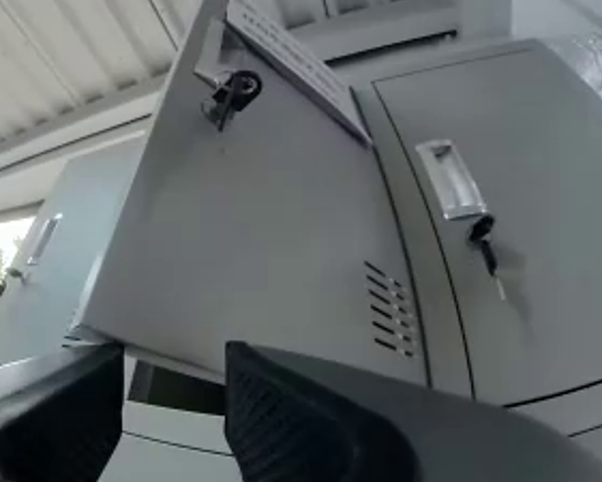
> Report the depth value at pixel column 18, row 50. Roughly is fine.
106cm
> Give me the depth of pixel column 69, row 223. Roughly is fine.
44cm
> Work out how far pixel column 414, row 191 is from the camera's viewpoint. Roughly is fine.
36cm
